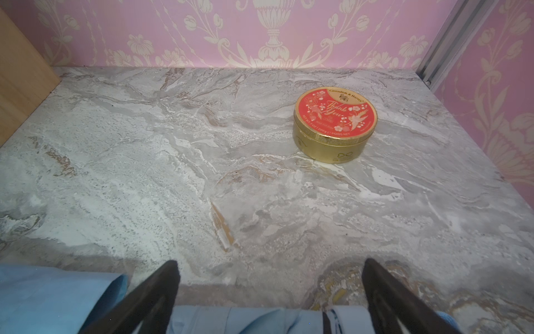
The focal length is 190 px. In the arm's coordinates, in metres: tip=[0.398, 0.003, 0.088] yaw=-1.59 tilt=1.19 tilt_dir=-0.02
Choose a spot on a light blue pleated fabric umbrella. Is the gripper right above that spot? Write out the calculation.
Light blue pleated fabric umbrella: at (260, 321)
Where the gripper would land: (268, 297)
Offset right in the image ≈ -0.005 m
Offset up in the image ≈ -0.017 m
Image right, in the arm's axes = (cos(yaw), sin(yaw)) = (cos(-1.59), sin(-1.59)) = (-0.019, -1.000)
Image up, in the arm's axes = (-sin(yaw), cos(yaw)) = (1.000, -0.019)
Move = offset right * image right + offset up * image up = -0.005 * (-0.019, -1.000) + (-0.017) * (1.000, -0.019) = (-0.017, 0.005) m
Target = tip + move = (0.398, 0.003) + (-0.017, 0.005) = (0.381, 0.008) m
Distance to move = sqrt((-0.017)^2 + 0.005^2) = 0.018 m
Lined up (within 0.02 m)? 0.018 < 0.02, so yes
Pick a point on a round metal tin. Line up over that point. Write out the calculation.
Round metal tin: at (335, 124)
Where the gripper would land: (268, 297)
Offset right in the image ≈ 0.076 m
Offset up in the image ≈ 0.148 m
Image right, in the arm's axes = (cos(yaw), sin(yaw)) = (cos(-1.59), sin(-1.59)) = (-0.019, -1.000)
Image up, in the arm's axes = (-sin(yaw), cos(yaw)) = (1.000, -0.019)
Move = offset right * image right + offset up * image up = 0.076 * (-0.019, -1.000) + 0.148 * (1.000, -0.019) = (0.147, -0.079) m
Target = tip + move = (0.398, 0.003) + (0.147, -0.079) = (0.545, -0.076) m
Distance to move = sqrt(0.147^2 + (-0.079)^2) = 0.167 m
Lined up before the move (within 0.02 m)? 0.167 >= 0.02, so no
